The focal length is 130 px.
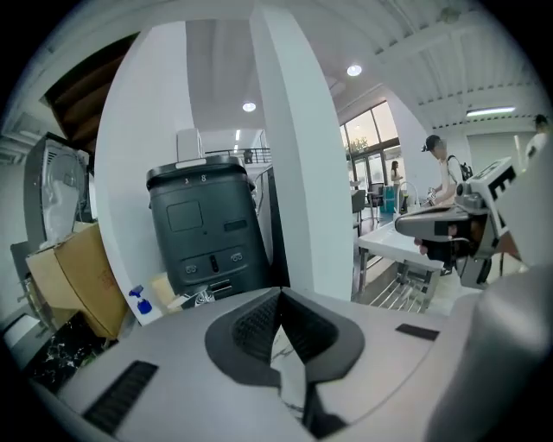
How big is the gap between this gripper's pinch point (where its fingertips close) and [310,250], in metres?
0.319

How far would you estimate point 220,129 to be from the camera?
4167mm

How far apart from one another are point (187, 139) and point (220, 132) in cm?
393.2

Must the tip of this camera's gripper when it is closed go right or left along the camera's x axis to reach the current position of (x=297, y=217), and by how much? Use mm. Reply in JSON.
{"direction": "right", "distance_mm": 60}

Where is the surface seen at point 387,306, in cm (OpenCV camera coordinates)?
(88.1, 67.6, 75.6)

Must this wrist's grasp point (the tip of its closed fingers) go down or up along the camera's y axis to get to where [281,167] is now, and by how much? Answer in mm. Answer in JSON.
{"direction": "up", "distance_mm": 264}

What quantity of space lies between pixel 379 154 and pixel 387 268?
208.30 inches

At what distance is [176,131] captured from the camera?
1.249 m

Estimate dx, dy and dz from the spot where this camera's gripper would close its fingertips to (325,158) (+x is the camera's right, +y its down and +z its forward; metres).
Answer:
(0.148, -0.266, 0.283)

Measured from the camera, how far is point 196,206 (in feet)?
1.797

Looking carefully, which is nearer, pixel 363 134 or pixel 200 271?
pixel 200 271

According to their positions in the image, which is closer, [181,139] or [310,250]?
[310,250]

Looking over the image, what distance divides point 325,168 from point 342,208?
0.156 meters

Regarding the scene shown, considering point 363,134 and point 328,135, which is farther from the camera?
point 363,134

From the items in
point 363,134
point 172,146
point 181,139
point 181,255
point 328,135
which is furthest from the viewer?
point 363,134

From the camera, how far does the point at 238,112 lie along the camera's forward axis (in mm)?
3791

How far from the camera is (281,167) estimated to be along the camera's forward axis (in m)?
0.478

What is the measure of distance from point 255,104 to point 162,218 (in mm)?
5149

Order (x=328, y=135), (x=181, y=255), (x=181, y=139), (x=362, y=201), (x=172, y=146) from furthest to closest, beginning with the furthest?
(x=362, y=201), (x=181, y=139), (x=172, y=146), (x=181, y=255), (x=328, y=135)

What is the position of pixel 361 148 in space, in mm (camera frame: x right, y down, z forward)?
(3600, -3221, 4617)

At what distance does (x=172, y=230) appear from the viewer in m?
0.513

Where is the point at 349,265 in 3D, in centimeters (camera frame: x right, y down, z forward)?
(30.1, 18.2, 49.6)

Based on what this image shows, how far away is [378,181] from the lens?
4439 millimetres

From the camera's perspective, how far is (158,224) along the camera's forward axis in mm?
494

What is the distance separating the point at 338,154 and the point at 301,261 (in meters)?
0.417

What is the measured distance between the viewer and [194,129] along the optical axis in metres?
1.335

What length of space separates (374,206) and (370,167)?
3.124 meters
